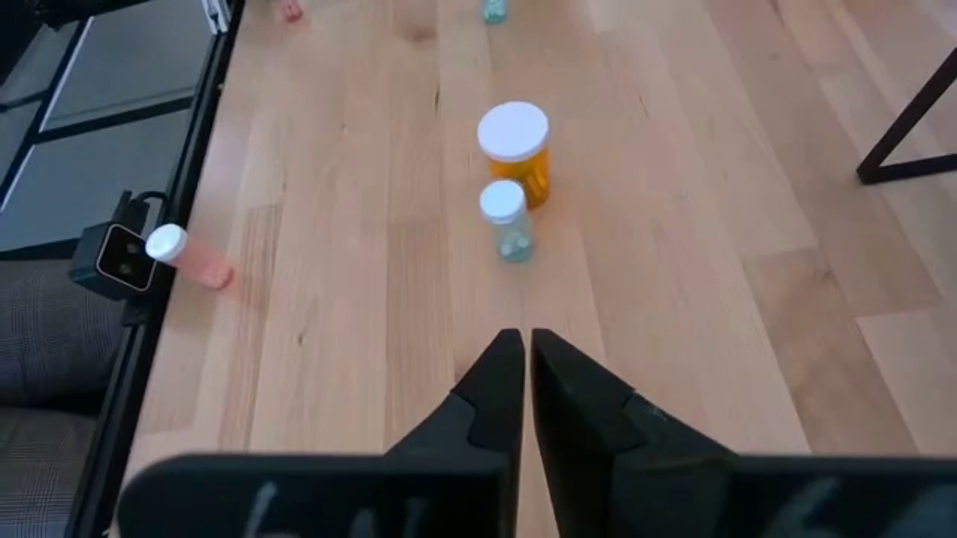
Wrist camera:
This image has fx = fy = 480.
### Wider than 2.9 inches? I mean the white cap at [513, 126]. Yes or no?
no

